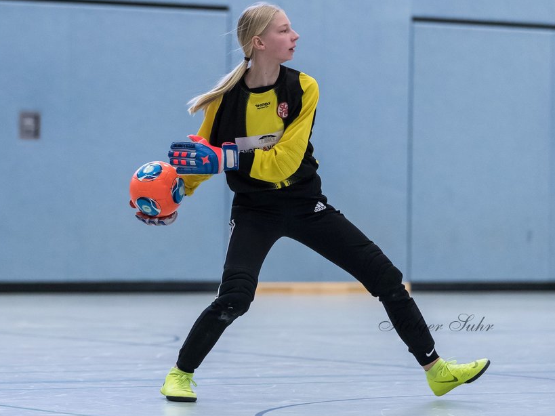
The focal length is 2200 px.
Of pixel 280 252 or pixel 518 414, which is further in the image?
pixel 280 252

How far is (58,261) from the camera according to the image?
2389 cm

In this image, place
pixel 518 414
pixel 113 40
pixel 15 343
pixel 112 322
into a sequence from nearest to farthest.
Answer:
pixel 518 414 → pixel 15 343 → pixel 112 322 → pixel 113 40

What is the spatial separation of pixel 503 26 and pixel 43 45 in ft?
19.6

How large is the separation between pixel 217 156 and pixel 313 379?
189 centimetres

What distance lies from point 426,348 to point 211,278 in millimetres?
15091

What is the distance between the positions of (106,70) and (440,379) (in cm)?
1478

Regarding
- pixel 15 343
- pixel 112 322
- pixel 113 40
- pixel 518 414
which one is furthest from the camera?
pixel 113 40

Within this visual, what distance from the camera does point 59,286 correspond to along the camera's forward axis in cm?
2419

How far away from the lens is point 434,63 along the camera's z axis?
84.8ft

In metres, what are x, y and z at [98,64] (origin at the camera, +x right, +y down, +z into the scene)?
(-1.95, -1.57, 23.91)

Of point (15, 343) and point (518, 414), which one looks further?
point (15, 343)

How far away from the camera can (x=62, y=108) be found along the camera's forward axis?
78.1 feet

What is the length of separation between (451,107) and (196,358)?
16880 mm

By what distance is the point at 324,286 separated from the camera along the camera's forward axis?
25225 millimetres

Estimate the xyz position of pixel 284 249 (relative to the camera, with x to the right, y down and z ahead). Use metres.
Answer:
(0.08, 0.47, 24.93)

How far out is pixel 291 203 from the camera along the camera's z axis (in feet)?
31.4

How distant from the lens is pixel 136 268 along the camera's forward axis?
79.7ft

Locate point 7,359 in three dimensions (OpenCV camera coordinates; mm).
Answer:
(-1491, 835, 12117)

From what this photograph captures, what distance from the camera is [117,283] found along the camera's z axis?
24443 millimetres

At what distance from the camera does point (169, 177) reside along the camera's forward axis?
373 inches

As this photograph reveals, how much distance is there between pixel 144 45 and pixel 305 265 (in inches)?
125

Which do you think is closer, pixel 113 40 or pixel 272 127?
pixel 272 127
